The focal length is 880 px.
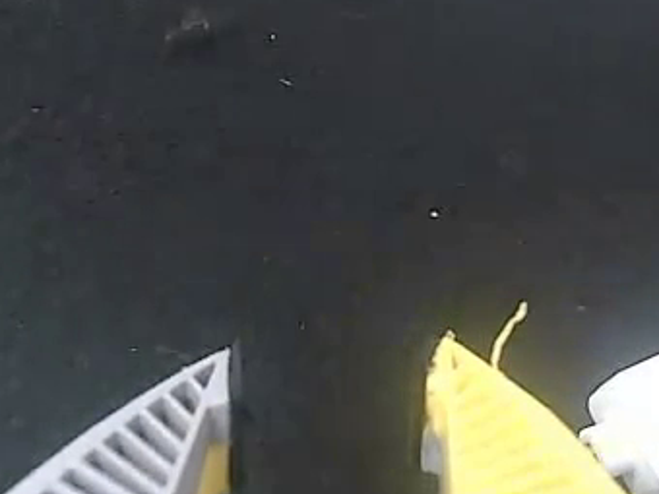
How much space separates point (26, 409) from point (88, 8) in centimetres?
13.6

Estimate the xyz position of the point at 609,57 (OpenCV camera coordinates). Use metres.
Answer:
(0.092, -0.063, 0.290)

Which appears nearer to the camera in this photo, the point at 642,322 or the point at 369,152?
the point at 642,322

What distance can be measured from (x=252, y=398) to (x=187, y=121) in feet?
0.291

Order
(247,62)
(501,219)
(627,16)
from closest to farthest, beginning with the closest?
(501,219) → (247,62) → (627,16)

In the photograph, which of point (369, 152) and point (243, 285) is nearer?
point (243, 285)

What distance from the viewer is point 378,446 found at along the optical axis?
20.1 cm

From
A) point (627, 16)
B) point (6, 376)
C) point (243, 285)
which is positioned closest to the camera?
point (6, 376)

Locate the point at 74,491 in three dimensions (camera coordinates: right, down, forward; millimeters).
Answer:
(-27, 25, 93)

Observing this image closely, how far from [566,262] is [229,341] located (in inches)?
3.67

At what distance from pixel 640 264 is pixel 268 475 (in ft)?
0.383

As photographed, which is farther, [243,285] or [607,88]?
[607,88]

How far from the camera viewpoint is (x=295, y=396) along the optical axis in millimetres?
206

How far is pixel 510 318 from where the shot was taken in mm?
225

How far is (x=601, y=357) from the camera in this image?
221mm

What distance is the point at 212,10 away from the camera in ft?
0.922

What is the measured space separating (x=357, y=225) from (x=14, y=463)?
102mm

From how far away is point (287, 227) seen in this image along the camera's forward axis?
0.234 meters

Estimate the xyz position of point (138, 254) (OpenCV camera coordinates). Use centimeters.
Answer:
(-4.8, 0.2, 22.3)

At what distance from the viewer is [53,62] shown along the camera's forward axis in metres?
0.259

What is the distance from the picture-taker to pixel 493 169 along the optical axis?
0.255 meters

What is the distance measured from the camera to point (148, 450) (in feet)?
0.330

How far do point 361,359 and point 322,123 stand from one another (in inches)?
3.07
